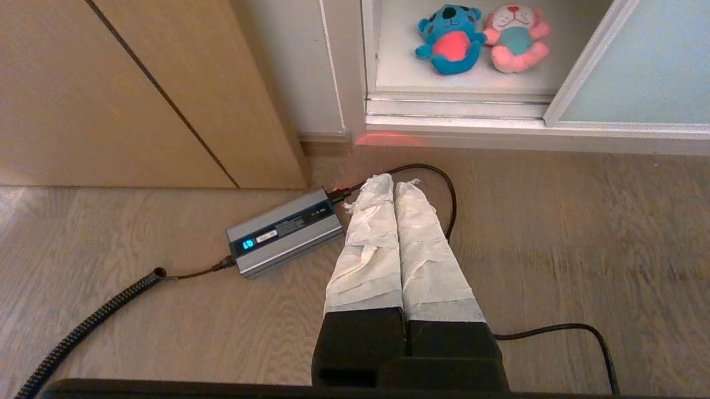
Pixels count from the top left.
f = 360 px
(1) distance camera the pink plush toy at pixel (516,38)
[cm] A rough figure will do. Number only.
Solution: 79
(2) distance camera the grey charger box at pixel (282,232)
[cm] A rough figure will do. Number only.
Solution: 75
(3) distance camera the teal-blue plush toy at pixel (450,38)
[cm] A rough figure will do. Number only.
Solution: 79
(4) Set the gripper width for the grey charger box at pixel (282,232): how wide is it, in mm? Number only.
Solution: 109
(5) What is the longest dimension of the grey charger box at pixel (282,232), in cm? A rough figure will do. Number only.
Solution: 23
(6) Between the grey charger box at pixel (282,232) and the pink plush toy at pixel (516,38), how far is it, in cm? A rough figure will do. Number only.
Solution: 66
